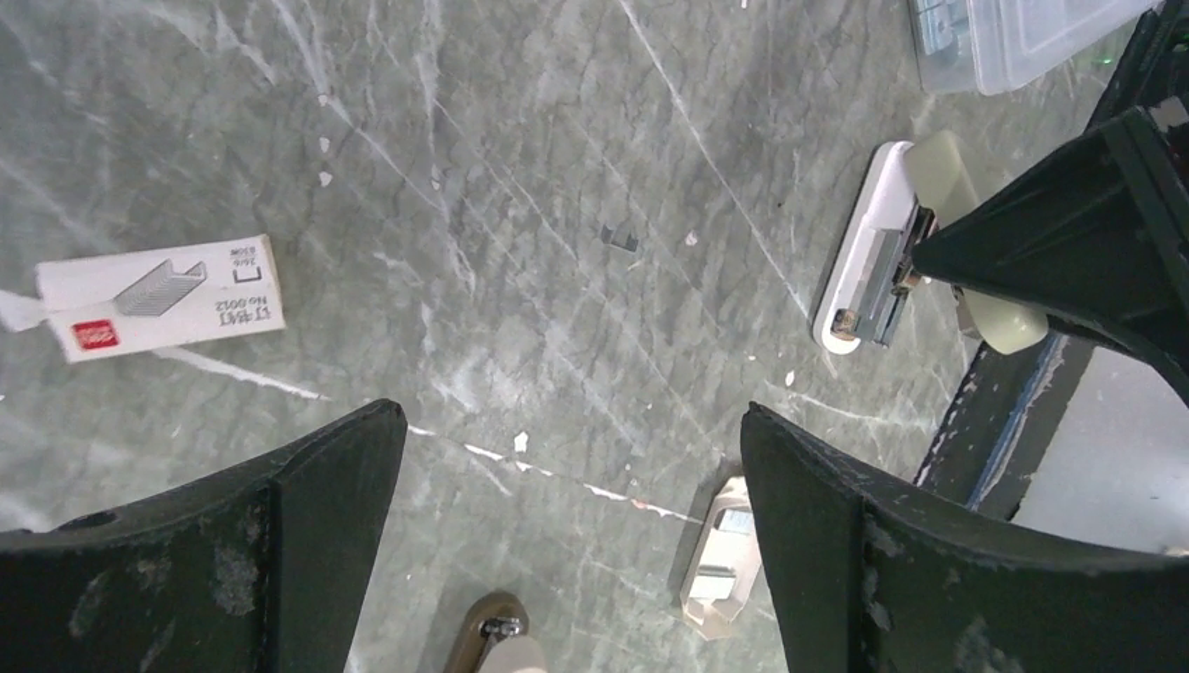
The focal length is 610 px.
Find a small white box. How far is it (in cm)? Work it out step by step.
Pixel: (133, 302)
Endpoints: (153, 251), (166, 345)
Size in pixels = √((166 − 153)² + (345 − 251)²) = 95 px
Physical size ≈ 2.6 cm
Depth = focal length × physical size ÷ size in pixels = 610 × 2.6 ÷ 95 = 16.7 cm
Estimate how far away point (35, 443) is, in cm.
17.8
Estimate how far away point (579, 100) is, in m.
0.226
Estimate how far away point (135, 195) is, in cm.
17.5
